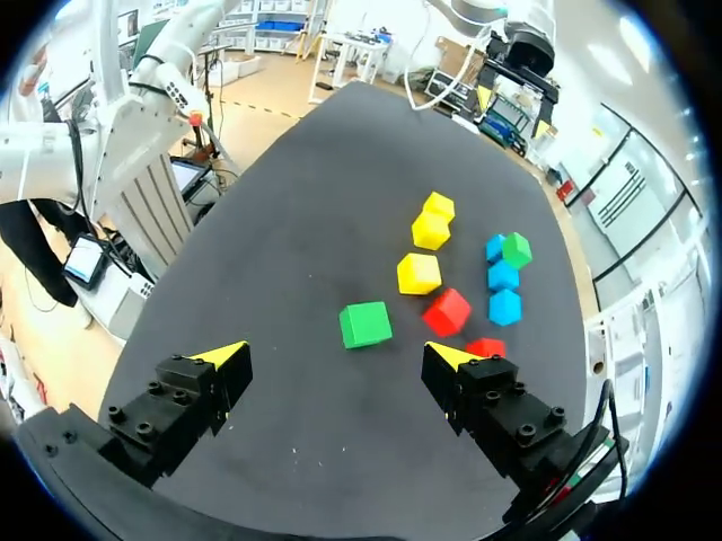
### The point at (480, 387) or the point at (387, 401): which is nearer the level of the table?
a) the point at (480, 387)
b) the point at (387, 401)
b)

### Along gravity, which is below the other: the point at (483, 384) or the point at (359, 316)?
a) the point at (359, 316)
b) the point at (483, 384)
a)

